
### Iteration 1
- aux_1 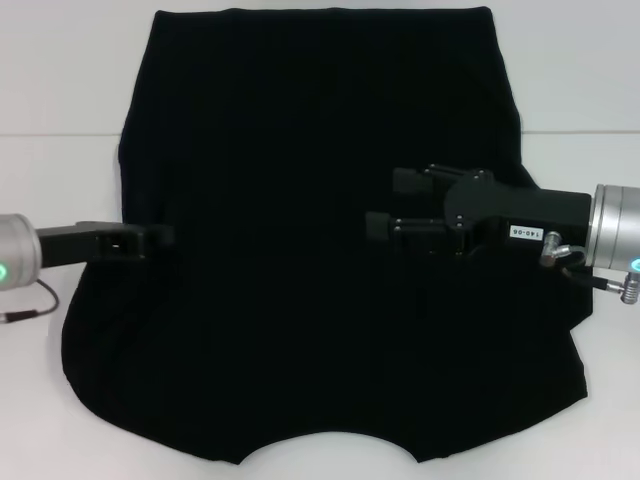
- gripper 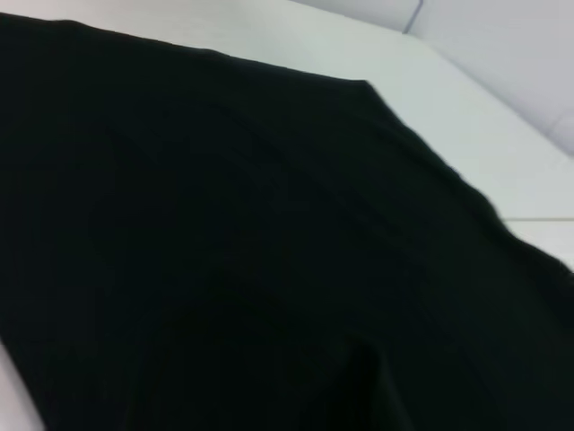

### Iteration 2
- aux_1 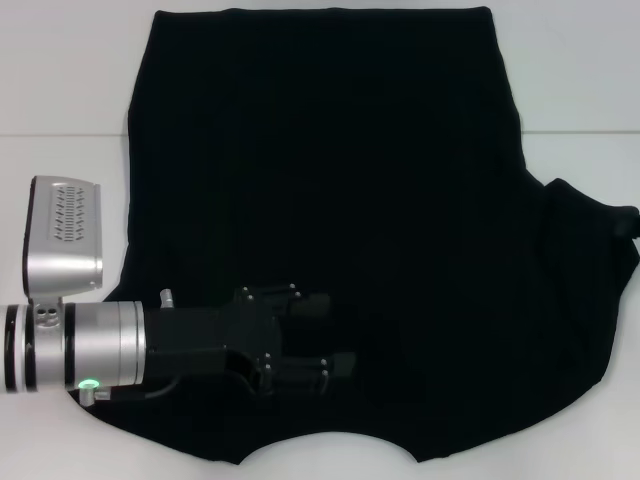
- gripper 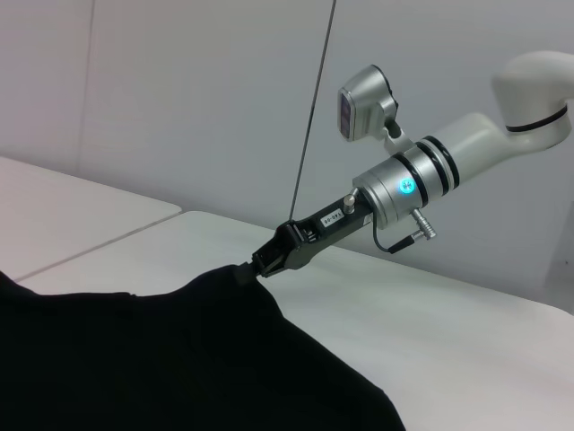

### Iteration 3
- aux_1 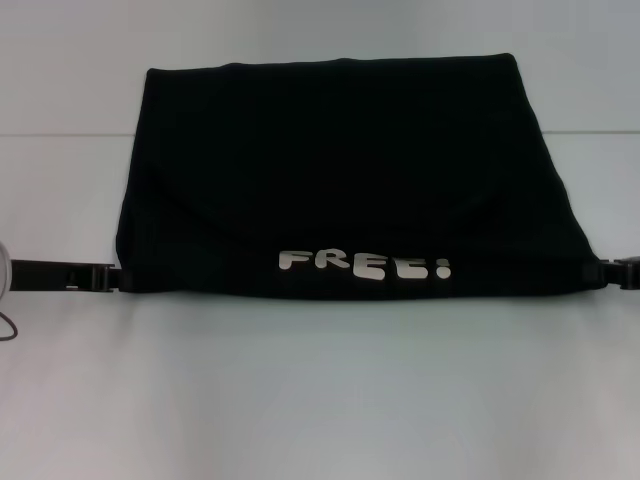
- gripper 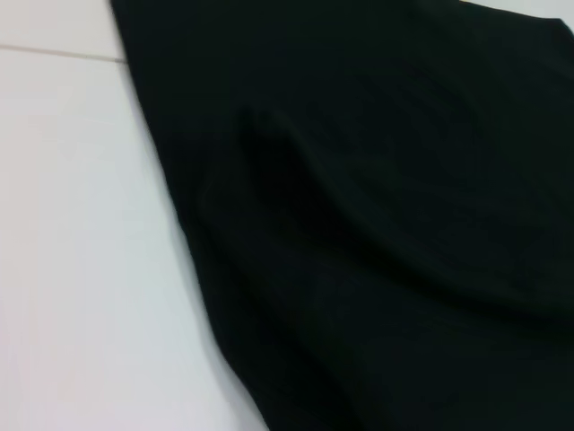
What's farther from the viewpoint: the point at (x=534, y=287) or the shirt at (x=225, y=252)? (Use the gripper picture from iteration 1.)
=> The point at (x=534, y=287)
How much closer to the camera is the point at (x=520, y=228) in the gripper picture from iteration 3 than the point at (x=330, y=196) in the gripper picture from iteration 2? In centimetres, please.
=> 45.6 cm
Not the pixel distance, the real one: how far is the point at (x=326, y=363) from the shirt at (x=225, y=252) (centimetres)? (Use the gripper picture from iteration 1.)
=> Roughly 9.9 cm
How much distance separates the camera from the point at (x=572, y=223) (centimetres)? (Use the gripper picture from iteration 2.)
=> Roughly 74.7 cm
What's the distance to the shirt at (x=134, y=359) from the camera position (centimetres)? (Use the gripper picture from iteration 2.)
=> Roughly 40.8 cm
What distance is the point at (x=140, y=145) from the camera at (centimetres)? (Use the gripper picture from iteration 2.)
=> Roughly 87.5 cm
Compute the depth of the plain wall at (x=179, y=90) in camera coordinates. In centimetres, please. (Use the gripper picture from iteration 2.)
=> Roughly 83.8 cm
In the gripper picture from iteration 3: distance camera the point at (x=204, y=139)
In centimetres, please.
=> Roughly 29.6 cm
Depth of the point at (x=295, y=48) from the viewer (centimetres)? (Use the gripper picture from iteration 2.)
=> Roughly 78.0 cm
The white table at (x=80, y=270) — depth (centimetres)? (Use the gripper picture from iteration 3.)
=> Roughly 22.3 cm
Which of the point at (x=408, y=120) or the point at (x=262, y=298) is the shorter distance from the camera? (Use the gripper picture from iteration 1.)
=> The point at (x=262, y=298)
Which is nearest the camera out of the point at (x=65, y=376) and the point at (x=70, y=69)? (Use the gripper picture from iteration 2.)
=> The point at (x=65, y=376)
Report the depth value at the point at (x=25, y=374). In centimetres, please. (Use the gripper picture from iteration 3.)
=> Roughly 18.9 cm
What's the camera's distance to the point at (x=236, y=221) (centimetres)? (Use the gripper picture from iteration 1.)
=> Roughly 39.8 cm
